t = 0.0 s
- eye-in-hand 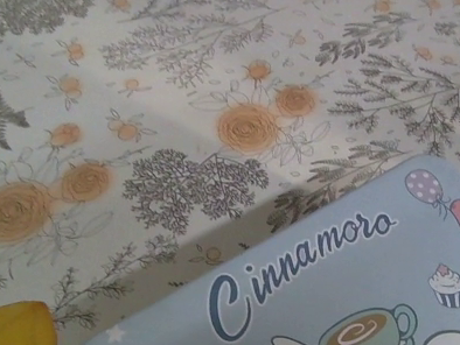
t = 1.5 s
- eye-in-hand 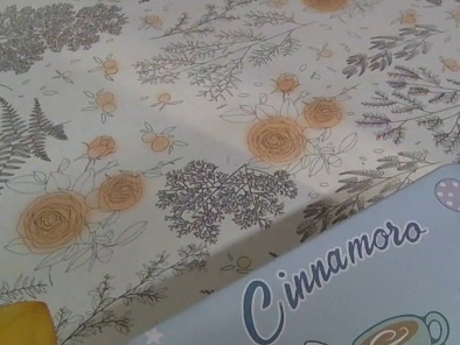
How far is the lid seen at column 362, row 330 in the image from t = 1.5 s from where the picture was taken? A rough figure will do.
16 centimeters
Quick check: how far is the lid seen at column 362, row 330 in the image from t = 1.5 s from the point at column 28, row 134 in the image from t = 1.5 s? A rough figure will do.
26 centimeters
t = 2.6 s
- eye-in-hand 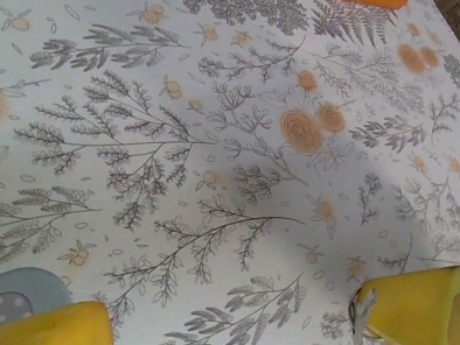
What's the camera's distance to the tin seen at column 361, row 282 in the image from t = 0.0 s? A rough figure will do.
17 centimeters
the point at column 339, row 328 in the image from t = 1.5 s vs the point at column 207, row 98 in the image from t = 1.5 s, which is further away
The point at column 207, row 98 in the image from t = 1.5 s
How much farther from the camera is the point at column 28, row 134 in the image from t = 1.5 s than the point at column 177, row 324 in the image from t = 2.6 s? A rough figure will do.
7 centimeters
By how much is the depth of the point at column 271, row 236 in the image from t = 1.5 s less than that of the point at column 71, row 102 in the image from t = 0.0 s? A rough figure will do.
5 centimeters
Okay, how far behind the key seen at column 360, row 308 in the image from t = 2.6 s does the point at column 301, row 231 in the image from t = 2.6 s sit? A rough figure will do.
16 centimeters
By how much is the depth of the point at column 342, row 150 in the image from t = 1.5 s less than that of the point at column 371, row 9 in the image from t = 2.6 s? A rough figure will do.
19 centimeters
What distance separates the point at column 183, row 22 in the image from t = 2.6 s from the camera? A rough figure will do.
35 centimeters
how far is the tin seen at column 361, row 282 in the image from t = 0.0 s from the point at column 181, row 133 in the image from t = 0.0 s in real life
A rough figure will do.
17 centimeters
